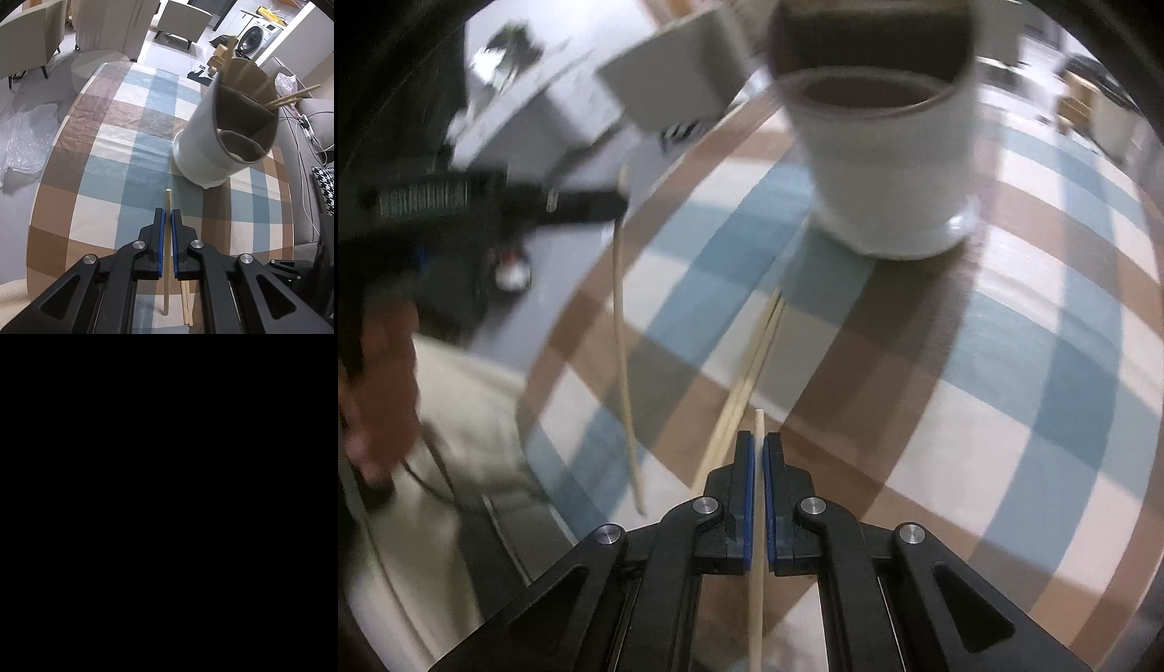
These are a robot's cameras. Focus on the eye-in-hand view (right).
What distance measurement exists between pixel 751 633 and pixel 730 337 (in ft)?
0.53

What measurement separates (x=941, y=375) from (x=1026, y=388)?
49mm

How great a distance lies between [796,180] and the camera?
0.684 ft

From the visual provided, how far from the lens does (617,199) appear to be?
0.12 metres

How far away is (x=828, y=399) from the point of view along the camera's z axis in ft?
0.49

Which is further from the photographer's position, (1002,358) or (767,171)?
(767,171)

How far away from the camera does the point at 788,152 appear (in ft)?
0.74

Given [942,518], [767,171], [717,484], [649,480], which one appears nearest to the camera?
[717,484]

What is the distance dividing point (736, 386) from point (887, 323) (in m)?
0.08

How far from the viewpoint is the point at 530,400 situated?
22.2 centimetres

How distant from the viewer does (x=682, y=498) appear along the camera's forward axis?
15.2cm

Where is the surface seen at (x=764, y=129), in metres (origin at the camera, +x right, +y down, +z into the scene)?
(0.004, -0.225, 0.251)

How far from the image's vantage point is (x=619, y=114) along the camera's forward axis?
127.5cm

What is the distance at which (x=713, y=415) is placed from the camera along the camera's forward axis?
6.43 inches

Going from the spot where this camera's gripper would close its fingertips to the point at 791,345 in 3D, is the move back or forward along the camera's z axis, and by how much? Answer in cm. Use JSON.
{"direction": "forward", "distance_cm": 3.5}

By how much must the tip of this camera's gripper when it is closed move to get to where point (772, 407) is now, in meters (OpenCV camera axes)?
(0.005, -0.013, 0.027)

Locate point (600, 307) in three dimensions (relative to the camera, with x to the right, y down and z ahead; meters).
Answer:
(-0.124, -0.040, 0.226)

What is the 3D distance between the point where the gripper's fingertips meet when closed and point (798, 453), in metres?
0.02

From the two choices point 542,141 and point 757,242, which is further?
point 542,141

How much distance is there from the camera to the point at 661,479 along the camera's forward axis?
16.0cm

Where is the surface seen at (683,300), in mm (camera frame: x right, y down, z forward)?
(-49, -38, 199)

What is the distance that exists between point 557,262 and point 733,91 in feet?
2.91

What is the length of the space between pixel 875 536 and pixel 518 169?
226.7 cm

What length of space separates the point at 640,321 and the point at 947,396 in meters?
0.19

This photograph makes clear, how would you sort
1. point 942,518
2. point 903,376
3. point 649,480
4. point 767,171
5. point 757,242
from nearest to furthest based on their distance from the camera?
point 942,518, point 903,376, point 649,480, point 757,242, point 767,171

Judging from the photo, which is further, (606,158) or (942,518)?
(606,158)

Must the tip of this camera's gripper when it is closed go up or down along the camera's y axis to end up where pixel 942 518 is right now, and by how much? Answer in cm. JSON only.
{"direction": "down", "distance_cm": 3.4}
